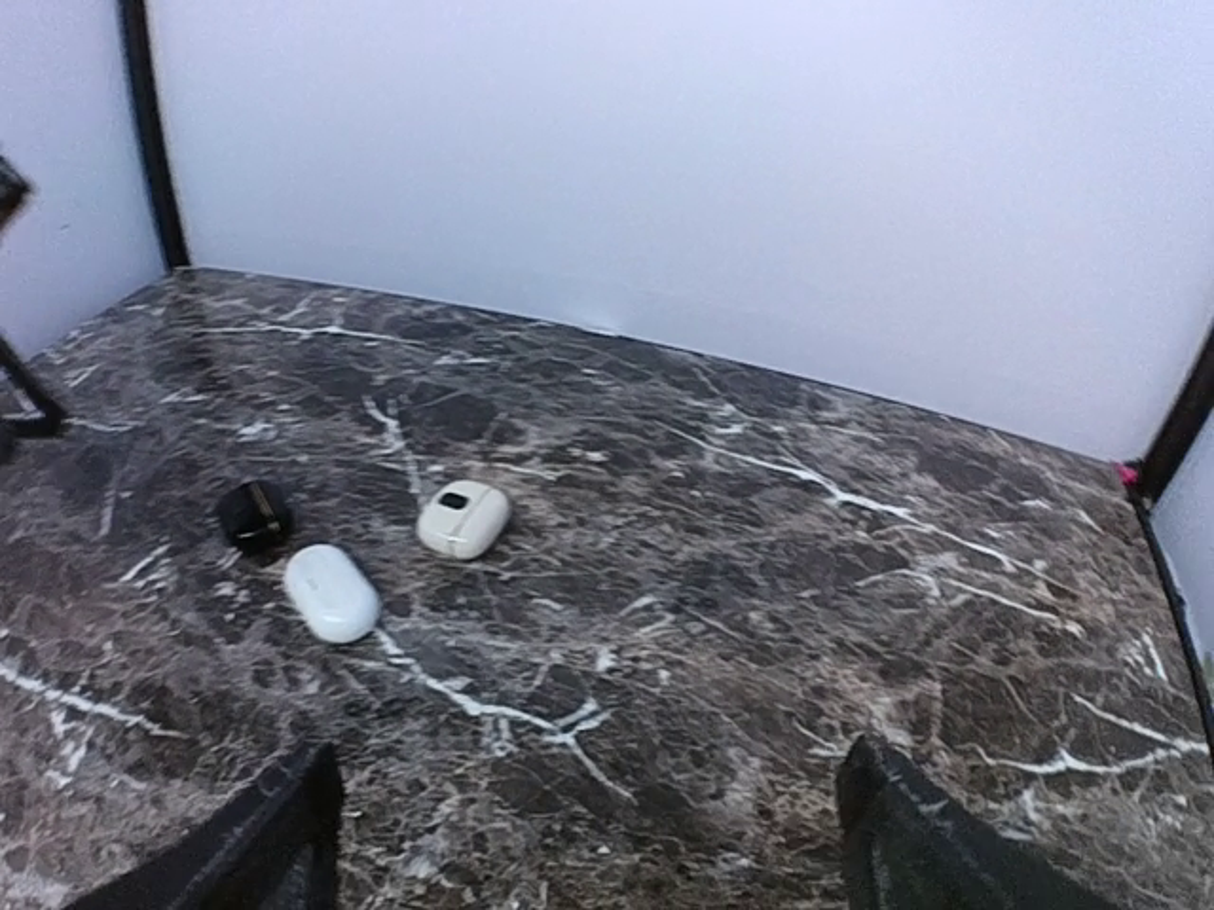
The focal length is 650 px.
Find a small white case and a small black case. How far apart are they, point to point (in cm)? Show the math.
Small white case: at (461, 522), depth ≈ 35.9 cm
Small black case: at (255, 512), depth ≈ 35.6 cm
Gap in the image plane ≈ 13.0 cm
Depth gap = 35.9 - 35.6 = 0.3 cm
Total distance = √(gap in the image plane² + depth gap²) = √(13.0² + 0.3²) = 13.0 cm
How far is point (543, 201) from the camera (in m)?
0.563
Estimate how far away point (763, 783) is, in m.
0.266
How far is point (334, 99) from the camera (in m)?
0.563
